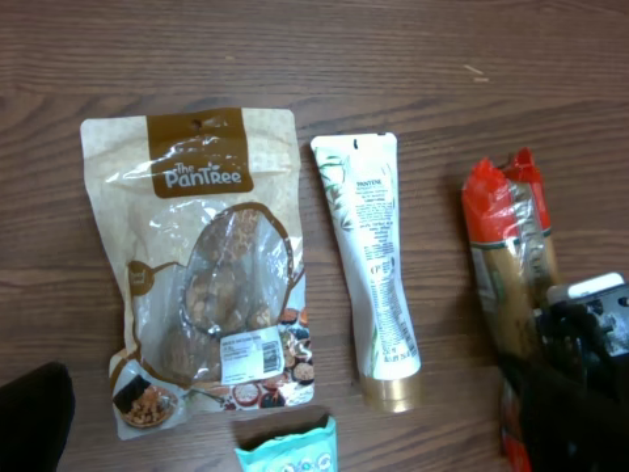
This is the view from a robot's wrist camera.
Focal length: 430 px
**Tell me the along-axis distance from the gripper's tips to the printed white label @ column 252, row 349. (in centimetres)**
17.5 centimetres

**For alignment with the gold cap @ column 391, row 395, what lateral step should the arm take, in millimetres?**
Right: 74 millimetres

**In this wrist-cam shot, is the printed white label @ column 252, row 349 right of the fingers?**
No

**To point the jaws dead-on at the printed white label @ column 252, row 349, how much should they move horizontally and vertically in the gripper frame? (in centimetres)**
Left: 2.8 centimetres / down: 14.1 centimetres

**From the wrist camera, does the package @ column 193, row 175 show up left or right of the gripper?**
Left

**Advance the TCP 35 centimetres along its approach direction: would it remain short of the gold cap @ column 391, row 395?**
No

